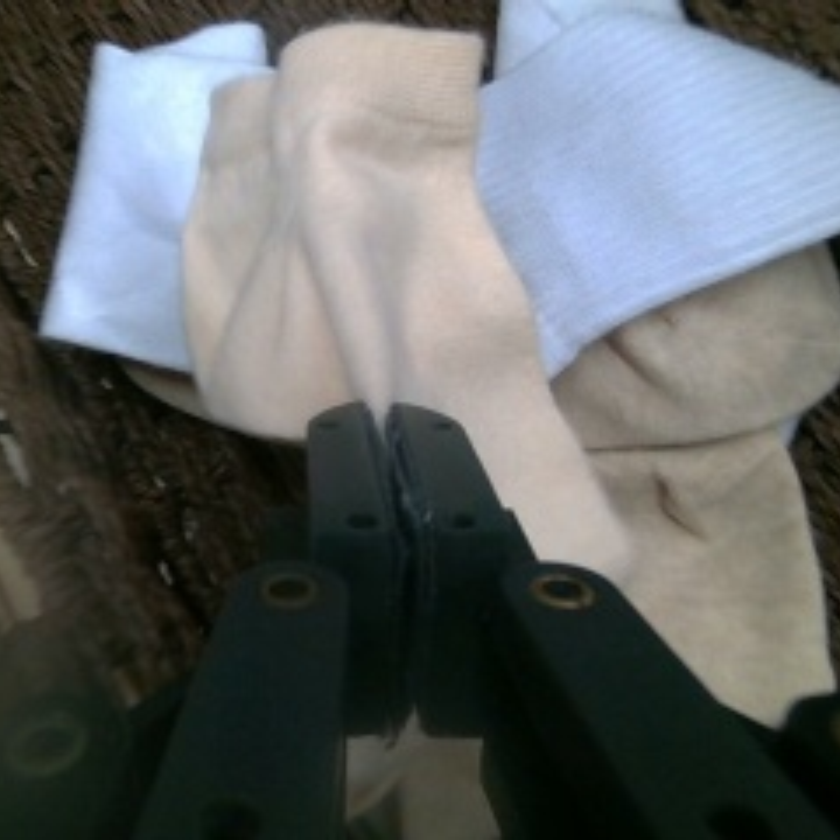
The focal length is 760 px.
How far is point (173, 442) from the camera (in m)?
0.20
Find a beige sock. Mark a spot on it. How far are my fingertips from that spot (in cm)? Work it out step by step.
Where the fingertips would meet: pixel (370, 463), depth ≈ 11.2 cm
Beige sock: pixel (355, 295), depth ≈ 12.8 cm
Forward = object depth - fingertip depth = 12.8 - 11.2 = 1.6 cm
Right of the fingertips ≈ -0.1 cm
Down from the fingertips ≈ -2.7 cm
Straight-line distance = √(forward² + right² + down²) = √(1.6² + (-0.1)² + (-2.7)²) = 3.1 cm
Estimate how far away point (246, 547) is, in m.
0.19
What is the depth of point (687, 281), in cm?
14.7
